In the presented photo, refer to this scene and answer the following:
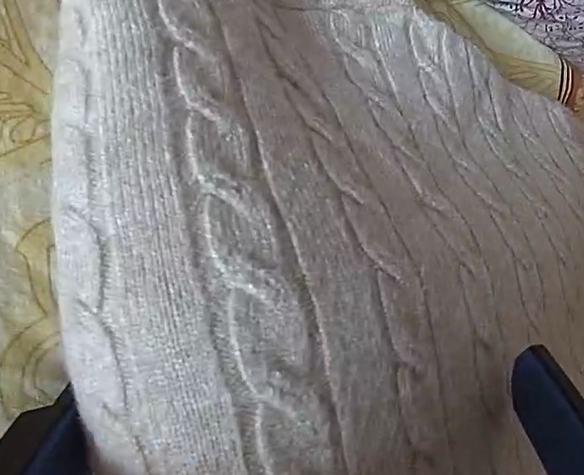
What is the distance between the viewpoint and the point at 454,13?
242 millimetres

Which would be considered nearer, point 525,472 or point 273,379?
point 273,379

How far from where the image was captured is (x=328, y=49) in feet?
0.460

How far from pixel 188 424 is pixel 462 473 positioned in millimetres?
63

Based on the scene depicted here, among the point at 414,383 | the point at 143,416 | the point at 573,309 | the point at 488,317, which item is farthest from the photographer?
the point at 573,309

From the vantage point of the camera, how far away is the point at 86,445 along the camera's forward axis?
8.8 cm

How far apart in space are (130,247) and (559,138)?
188mm

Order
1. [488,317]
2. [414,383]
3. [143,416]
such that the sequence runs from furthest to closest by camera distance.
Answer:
[488,317] > [414,383] > [143,416]

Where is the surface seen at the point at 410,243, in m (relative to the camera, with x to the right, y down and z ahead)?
(0.027, 0.001, 0.115)

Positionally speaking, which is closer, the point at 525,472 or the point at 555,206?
the point at 525,472

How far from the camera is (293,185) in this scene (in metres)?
0.101

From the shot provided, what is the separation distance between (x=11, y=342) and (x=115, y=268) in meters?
0.041

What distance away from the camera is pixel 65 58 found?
97 mm

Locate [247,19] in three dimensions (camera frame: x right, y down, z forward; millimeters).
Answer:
(-11, -52, 116)

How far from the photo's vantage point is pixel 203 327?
8.3cm

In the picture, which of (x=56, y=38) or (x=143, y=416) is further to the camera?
(x=56, y=38)

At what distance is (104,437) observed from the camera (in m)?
0.081

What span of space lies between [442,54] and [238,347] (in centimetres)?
13.3

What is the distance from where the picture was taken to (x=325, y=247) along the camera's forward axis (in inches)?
3.89

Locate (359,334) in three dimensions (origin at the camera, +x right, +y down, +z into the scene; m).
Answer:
(0.012, 0.018, 0.095)

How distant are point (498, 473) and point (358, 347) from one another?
55 millimetres

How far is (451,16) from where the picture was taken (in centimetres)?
23.7

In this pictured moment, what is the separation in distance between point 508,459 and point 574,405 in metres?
0.037
